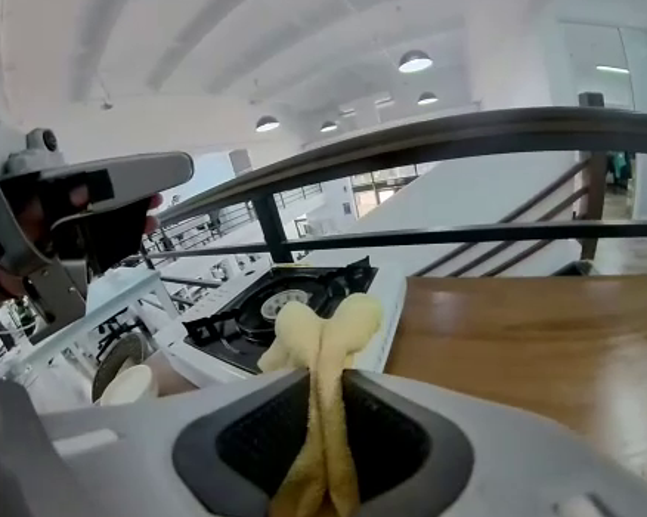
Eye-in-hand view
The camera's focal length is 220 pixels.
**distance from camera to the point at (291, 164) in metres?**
0.52 metres.

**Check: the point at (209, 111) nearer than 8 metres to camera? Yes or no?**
Yes.

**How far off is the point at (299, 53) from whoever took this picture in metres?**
3.56 metres.

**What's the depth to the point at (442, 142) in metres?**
0.35 metres.

